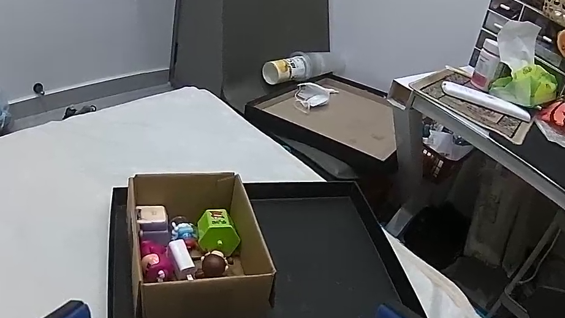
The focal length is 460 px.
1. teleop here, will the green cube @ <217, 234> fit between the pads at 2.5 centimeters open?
No.
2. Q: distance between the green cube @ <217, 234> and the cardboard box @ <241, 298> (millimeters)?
123 millimeters.
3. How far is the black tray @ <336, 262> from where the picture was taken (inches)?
26.3 inches.
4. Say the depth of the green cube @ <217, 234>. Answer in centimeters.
61.0 centimeters.
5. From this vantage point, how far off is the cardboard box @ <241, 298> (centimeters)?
51.0 centimeters.
